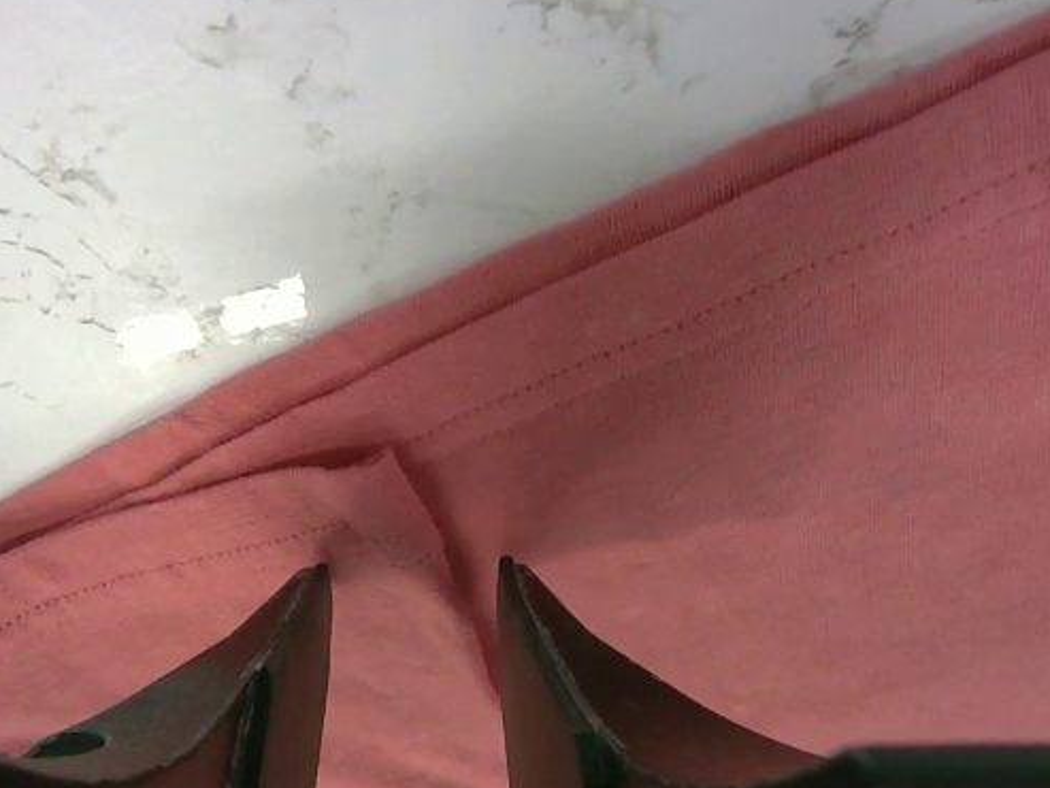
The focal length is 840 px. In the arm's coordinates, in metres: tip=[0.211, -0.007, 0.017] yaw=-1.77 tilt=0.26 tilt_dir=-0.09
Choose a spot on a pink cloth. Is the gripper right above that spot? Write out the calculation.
Pink cloth: pixel (767, 405)
Where the gripper would land: (407, 575)
Offset right in the image ~ 0.057 m
Offset up in the image ~ 0.034 m
Image right, in the arm's axes = (cos(yaw), sin(yaw)) = (cos(-1.77), sin(-1.77)) = (-0.198, -0.980)
Image up, in the arm's axes = (-sin(yaw), cos(yaw)) = (0.980, -0.198)
Move = offset right * image right + offset up * image up = 0.057 * (-0.198, -0.980) + 0.034 * (0.980, -0.198) = (0.022, -0.063) m
Target = tip + move = (0.211, -0.007) + (0.022, -0.063) = (0.233, -0.070) m
Length of the move = sqrt(0.022**2 + (-0.063)**2) = 0.067 m
Lined up (within 0.02 m)? 0.067 >= 0.02, so no
